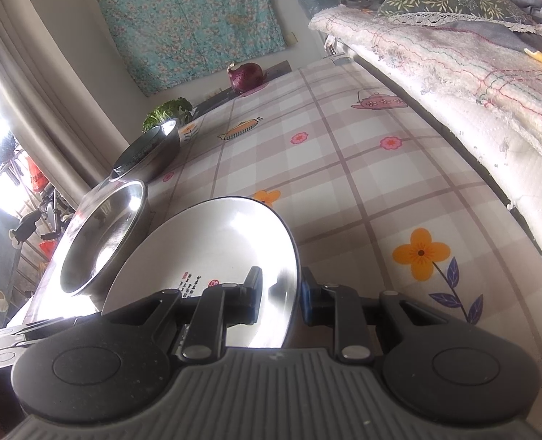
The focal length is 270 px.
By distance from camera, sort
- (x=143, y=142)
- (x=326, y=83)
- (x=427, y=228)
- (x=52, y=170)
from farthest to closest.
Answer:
(x=52, y=170) > (x=143, y=142) > (x=326, y=83) > (x=427, y=228)

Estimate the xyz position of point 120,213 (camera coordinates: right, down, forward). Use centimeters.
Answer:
(-23.4, -0.8, 37.2)

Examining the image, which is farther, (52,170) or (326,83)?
(52,170)

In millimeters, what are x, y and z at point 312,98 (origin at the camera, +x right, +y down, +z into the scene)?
(60, -173, 355)

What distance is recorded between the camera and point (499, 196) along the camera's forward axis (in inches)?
5.52

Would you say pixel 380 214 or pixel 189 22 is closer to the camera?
pixel 380 214

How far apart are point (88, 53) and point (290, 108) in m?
2.00

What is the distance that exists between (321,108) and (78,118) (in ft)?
6.31

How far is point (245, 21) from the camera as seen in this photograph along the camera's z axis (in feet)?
5.29

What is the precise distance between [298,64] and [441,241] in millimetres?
2154

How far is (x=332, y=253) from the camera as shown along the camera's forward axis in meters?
0.18

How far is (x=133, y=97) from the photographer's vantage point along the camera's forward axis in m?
1.82

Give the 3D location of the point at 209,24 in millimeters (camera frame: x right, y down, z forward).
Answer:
(-473, -1474, 1605)

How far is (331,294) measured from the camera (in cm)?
9.2

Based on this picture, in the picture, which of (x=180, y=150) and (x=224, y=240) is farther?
(x=180, y=150)

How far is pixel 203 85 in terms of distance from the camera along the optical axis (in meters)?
1.97

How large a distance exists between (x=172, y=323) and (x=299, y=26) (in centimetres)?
219.4

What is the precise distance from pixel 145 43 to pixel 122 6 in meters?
0.43

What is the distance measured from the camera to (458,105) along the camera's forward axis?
17.4 centimetres

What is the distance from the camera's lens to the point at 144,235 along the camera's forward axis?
30.4cm

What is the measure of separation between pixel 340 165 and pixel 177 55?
6.939 feet

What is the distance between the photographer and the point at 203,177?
1.114ft

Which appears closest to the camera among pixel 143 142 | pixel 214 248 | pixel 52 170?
pixel 214 248
